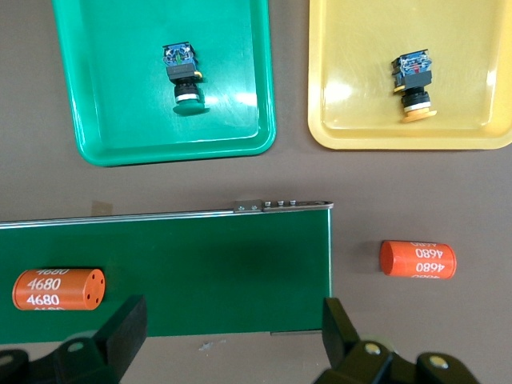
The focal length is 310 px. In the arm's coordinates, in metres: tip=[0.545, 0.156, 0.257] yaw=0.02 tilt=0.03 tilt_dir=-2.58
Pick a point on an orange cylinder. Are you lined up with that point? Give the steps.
Orange cylinder: at (65, 290)
Where the gripper would land: (251, 223)
Error right in the image ≈ -0.211 m
Error up in the image ≈ -0.070 m
Image right, in the arm's axes = (cos(yaw), sin(yaw)) = (cos(0.02), sin(0.02)) = (1.000, 0.020)
Image up, in the arm's axes = (-sin(yaw), cos(yaw)) = (-0.020, 1.000)
Move = error right · image right + error up · image up = -0.211 · (1.000, 0.020) + (-0.070) · (-0.020, 1.000) = (-0.210, -0.074) m
Target = tip + move = (0.545, 0.156) + (-0.210, -0.074) = (0.335, 0.082) m
Distance to move = √((-0.210)² + (-0.074)²) = 0.223 m
Lined up (within 0.02 m)? 0.223 ≥ 0.02, so no
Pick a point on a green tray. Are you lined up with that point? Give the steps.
Green tray: at (113, 39)
Where the gripper would land: (251, 223)
Error right in the image ≈ -0.176 m
Error up in the image ≈ 0.227 m
Image right, in the arm's axes = (cos(yaw), sin(yaw)) = (cos(0.02), sin(0.02)) = (1.000, 0.020)
Image up, in the arm's axes = (-sin(yaw), cos(yaw)) = (-0.020, 1.000)
Move = error right · image right + error up · image up = -0.176 · (1.000, 0.020) + 0.227 · (-0.020, 1.000) = (-0.181, 0.223) m
Target = tip + move = (0.545, 0.156) + (-0.181, 0.223) = (0.364, 0.379) m
Distance to move = √((-0.181)² + 0.223²) = 0.287 m
Lined up (within 0.02 m)? 0.287 ≥ 0.02, so no
